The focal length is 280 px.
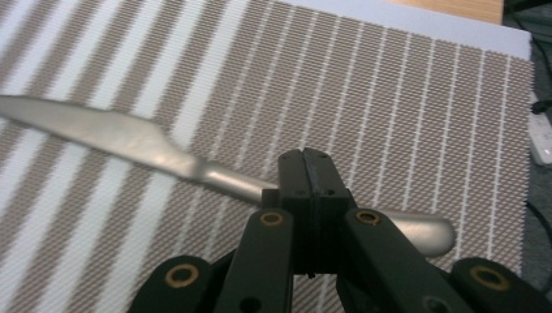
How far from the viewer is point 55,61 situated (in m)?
0.144

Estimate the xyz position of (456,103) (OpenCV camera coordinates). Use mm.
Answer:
(91, -26, 142)

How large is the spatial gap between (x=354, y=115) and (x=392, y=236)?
8.4 centimetres

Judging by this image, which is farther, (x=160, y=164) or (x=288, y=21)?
(x=288, y=21)

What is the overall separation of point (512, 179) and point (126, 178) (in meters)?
0.179

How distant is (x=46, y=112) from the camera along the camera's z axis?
135mm

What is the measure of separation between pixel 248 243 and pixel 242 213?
6.3cm

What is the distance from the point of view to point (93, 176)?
129 millimetres

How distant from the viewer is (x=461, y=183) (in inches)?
5.13

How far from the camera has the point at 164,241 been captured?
121 millimetres

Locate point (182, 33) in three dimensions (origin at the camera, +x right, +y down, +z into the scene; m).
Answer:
(-0.049, -0.065, 0.150)

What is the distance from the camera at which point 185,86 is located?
0.465 feet

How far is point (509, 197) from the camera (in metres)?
0.129

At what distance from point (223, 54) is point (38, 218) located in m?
0.114

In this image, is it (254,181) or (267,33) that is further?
(267,33)

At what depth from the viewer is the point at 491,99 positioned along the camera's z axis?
0.143 metres

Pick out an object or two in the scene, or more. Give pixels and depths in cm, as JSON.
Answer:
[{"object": "silver table knife", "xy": [130, 140], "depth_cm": 13.2}]

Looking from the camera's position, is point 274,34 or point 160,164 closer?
point 160,164
